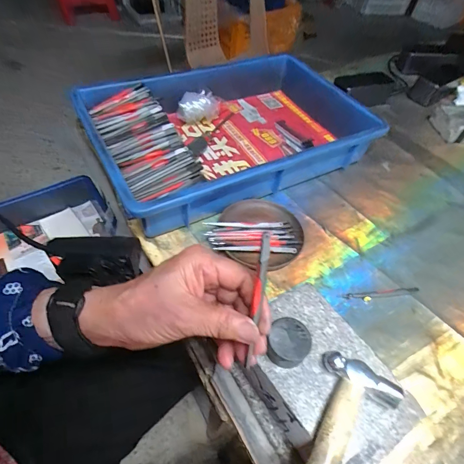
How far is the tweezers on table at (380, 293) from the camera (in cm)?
38.8
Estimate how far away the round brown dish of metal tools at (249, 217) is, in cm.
41.5
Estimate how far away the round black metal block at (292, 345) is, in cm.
26.8
